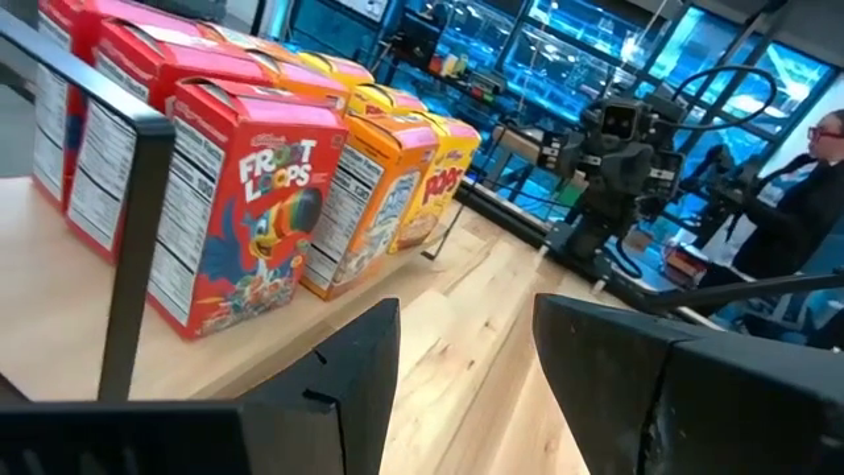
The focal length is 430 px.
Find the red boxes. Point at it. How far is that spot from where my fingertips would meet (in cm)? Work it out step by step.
Where the fingertips would meet: pixel (464, 315), depth ≈ 11.0 cm
Red boxes: pixel (236, 210), depth ≈ 18.7 cm
Ahead = object depth - fingertip depth = 18.7 - 11.0 = 7.7 cm
Right of the fingertips ≈ -9.3 cm
Down from the fingertips ≈ -3.2 cm
Distance = √(ahead² + right² + down²) = √(7.7² + (-9.3)² + (-3.2)²) = 12.5 cm
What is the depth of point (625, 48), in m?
2.646
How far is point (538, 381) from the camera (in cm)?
39.6
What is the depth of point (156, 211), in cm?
11.9
